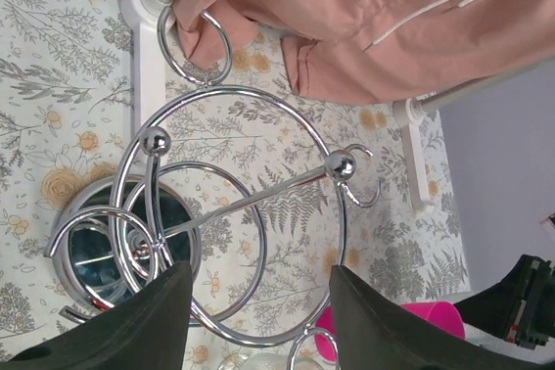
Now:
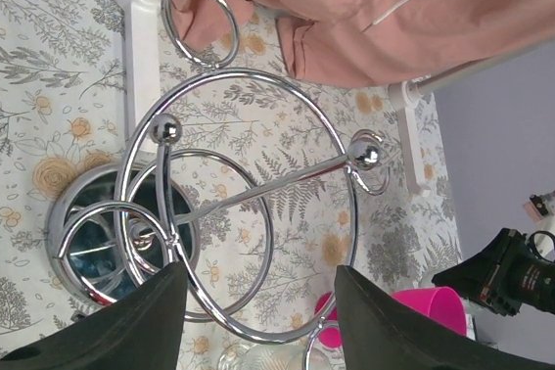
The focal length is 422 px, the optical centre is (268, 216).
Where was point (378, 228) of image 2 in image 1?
[381, 243]
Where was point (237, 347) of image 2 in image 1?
[236, 358]
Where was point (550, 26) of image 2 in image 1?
[549, 46]
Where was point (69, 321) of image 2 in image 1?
[72, 326]
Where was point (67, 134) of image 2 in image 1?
[75, 147]
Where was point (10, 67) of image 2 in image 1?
[24, 83]
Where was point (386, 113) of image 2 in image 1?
[390, 129]
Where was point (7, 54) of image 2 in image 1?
[21, 71]
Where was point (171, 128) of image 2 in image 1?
[160, 140]
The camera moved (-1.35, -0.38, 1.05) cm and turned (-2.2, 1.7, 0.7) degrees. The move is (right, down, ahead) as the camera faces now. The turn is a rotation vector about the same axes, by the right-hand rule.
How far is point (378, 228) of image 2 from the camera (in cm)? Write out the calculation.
In image 1: (381, 243)
Lens distortion: small
With the camera's turn undone = (381, 243) rotated by (2.2, -1.7, -0.7) degrees = (368, 225)
Disparity in x = 368 − 378 = -10 px
Pixels from centre = 368 − 268 = 100 px
Depth = (focal length × move right − pixels from centre × move ahead) / disparity = (422 × (-1.35) − 100 × 1.05) / (-10) = (-569.7 − 105) / (-10) = -674.7 / (-10) = 67.5 cm
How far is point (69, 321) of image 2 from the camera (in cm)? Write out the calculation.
In image 1: (72, 326)
Lens distortion: small
With the camera's turn undone = (72, 326) rotated by (2.2, -1.7, -0.7) degrees = (60, 313)
Disparity in x = 60 − 69 = -9 px, too small to triangulate
Depth ≈ 37.2 cm
